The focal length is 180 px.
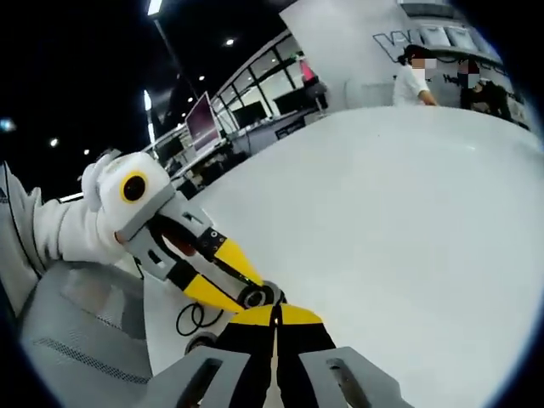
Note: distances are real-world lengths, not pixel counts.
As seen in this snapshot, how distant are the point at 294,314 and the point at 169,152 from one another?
11.479ft

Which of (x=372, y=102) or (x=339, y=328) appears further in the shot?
(x=372, y=102)

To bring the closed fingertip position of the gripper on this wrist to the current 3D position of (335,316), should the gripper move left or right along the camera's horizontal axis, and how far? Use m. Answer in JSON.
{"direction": "right", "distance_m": 0.041}

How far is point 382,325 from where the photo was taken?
0.290ft

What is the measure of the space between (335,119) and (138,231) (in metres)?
0.862

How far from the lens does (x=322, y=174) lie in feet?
1.000

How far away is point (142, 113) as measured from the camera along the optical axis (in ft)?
7.945

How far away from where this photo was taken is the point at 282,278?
16.3 centimetres

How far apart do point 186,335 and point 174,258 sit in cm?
9.0

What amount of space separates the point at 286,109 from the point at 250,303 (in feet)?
10.599

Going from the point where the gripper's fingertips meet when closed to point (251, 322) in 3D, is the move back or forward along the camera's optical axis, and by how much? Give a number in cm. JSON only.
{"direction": "back", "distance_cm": 4.8}

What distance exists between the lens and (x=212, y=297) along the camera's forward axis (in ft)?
0.397

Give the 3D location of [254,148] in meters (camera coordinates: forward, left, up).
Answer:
(2.193, 0.255, 0.874)

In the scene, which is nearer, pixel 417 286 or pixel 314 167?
pixel 417 286

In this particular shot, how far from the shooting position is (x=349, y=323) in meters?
0.102

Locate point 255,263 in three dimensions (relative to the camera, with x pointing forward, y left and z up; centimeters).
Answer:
(19.6, 2.1, -5.4)

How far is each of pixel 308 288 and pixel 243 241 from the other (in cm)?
12.3

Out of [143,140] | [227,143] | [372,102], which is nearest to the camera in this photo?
[227,143]

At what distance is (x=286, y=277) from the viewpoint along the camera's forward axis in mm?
162

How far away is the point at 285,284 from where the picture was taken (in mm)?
157

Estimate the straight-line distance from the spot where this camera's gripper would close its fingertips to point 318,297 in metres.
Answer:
0.033

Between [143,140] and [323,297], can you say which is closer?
[323,297]

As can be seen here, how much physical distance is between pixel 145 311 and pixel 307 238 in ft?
0.869

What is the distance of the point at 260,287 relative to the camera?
138mm

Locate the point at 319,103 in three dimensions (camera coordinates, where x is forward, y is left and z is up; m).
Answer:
(1.919, -0.574, 1.444)

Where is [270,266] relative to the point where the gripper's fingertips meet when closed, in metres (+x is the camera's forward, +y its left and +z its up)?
(0.058, 0.008, 0.009)

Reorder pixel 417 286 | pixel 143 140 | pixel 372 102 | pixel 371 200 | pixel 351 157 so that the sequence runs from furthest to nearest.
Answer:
1. pixel 143 140
2. pixel 372 102
3. pixel 351 157
4. pixel 371 200
5. pixel 417 286
